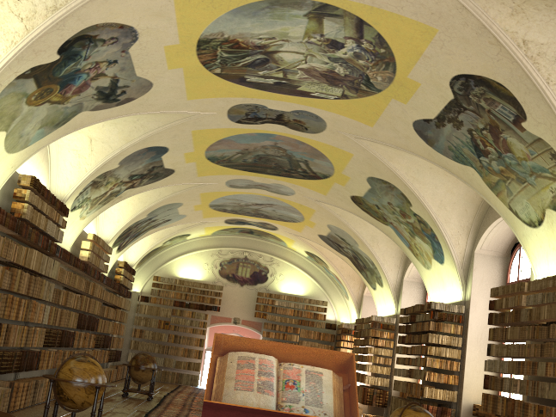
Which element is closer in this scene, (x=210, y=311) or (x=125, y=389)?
(x=125, y=389)

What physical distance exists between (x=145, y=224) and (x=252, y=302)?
31.1 ft

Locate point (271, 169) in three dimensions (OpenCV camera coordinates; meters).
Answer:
(-0.22, -1.21, 23.70)

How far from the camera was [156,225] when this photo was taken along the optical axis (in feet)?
101

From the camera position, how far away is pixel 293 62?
587 inches

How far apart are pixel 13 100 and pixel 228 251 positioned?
24.9 metres

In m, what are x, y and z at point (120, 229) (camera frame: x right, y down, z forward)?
(-5.71, 0.78, 27.42)

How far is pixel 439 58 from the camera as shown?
1289cm

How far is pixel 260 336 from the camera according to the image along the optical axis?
37130mm

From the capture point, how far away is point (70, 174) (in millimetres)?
19591

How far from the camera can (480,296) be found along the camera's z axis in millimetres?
19927

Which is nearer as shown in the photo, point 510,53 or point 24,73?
point 510,53

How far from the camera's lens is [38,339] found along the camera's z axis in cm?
1832

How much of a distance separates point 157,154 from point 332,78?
720cm

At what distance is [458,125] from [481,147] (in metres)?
0.62

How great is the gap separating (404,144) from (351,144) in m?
2.01

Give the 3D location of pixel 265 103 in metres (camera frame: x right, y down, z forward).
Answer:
(-0.30, -2.42, 17.53)

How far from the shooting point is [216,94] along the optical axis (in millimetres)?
16910

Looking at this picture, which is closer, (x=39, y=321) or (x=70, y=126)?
(x=70, y=126)

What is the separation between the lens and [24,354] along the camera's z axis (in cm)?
1711

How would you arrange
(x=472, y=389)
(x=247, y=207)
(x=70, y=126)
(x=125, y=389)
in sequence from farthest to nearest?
(x=247, y=207) → (x=125, y=389) → (x=472, y=389) → (x=70, y=126)

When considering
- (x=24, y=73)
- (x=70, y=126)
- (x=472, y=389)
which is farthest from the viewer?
(x=472, y=389)

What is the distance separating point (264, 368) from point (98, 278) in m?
19.9
